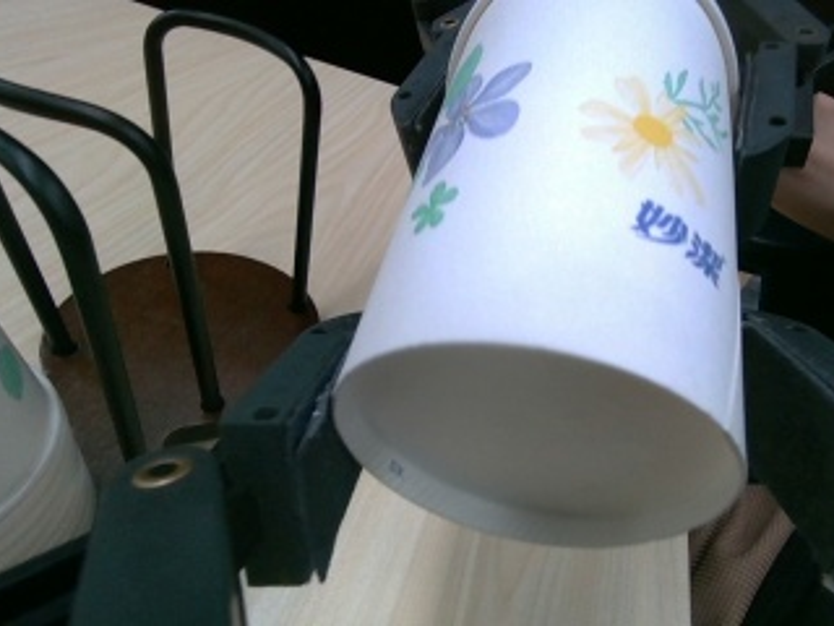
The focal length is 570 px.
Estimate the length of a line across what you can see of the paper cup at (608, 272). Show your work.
Actual span ≈ 4.6 cm
Endpoints: (381, 272), (733, 272)
Apparent span = 733 - 381 = 352 px
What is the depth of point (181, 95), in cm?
41.6
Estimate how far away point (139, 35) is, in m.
0.473
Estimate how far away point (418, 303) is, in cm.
6.4
